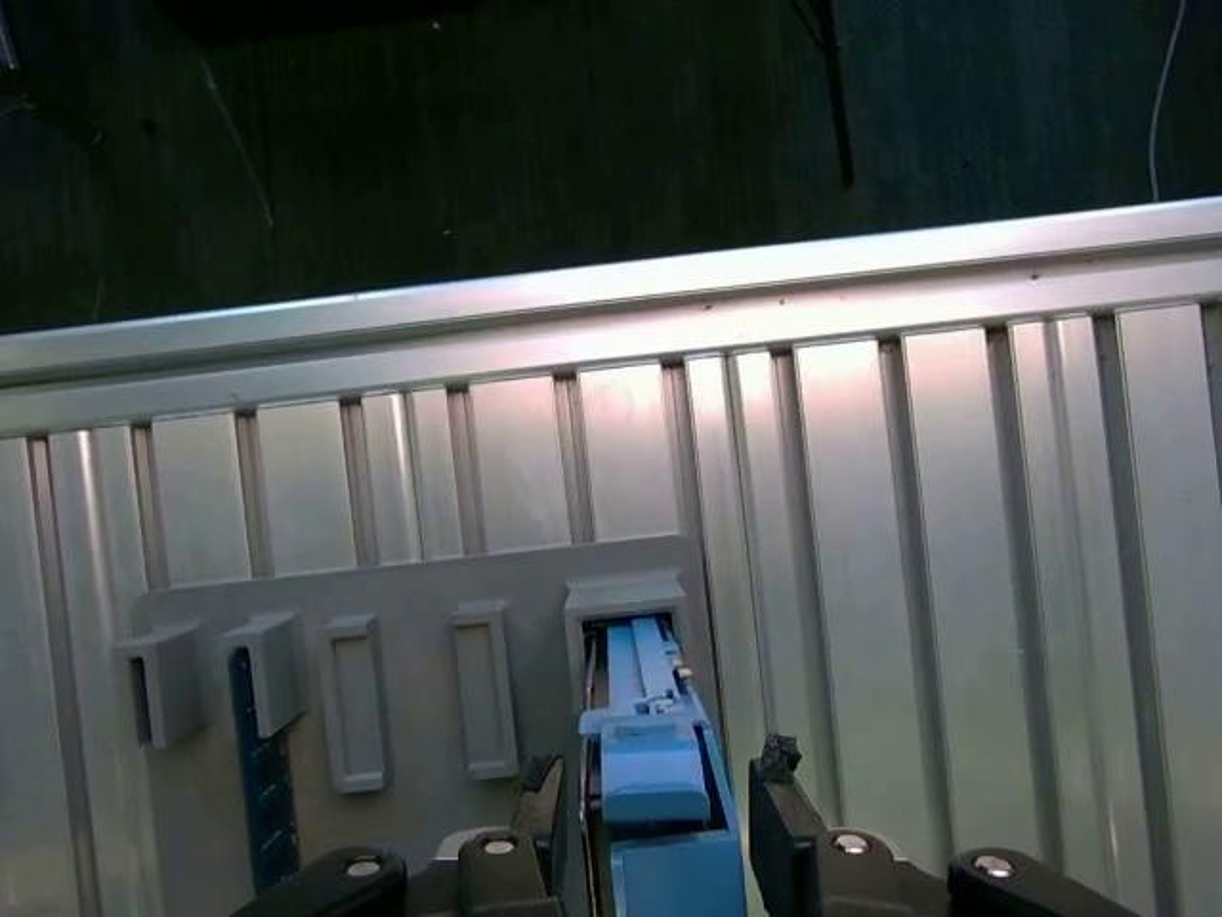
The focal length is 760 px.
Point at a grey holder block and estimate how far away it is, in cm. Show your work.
Pixel: (482, 650)
Endpoints: (478, 602), (491, 779)
Size in pixels = √((491 - 478)² + (779 - 602)²) = 177 px
Real size ≈ 6.1 cm
Distance = focal length · real size / size in pixels = 760 · 6.1 / 177 = 26.2 cm
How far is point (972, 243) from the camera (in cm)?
27.3
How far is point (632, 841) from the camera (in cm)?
12.1
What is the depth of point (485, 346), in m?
0.275
